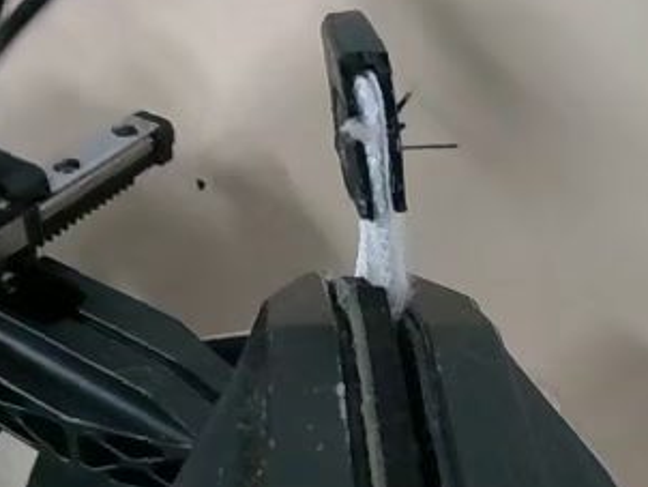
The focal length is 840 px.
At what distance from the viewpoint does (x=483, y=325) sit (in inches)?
3.10

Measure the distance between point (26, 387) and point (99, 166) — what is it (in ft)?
0.17

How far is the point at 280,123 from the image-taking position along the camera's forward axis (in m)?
0.20

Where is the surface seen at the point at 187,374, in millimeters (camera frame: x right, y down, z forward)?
(-24, 23, 146)

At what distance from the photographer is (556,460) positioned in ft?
0.22

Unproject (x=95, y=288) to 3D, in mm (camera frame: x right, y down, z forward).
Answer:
(-44, 9, 162)

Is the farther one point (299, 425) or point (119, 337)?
point (119, 337)

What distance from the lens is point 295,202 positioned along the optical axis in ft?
0.63

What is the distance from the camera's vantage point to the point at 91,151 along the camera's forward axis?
18.1 cm

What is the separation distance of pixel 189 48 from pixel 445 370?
0.587 feet

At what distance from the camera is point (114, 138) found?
0.19m

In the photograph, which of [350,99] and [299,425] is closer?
[299,425]

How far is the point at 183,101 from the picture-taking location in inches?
8.80

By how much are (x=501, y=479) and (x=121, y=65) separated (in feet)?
0.67

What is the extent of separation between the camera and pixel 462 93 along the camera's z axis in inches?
7.35

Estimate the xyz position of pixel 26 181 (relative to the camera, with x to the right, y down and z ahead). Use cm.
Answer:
(-5.7, -1.2, 15.9)

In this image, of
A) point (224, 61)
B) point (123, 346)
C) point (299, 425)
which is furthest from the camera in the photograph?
point (224, 61)

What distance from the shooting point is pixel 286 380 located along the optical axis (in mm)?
71

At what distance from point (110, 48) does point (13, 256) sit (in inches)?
4.23

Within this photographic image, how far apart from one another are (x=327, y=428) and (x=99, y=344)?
0.299 feet

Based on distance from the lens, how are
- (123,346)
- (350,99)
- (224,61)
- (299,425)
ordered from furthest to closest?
(224,61) → (123,346) → (350,99) → (299,425)

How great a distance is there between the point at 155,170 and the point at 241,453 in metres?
0.16

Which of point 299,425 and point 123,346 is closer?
point 299,425
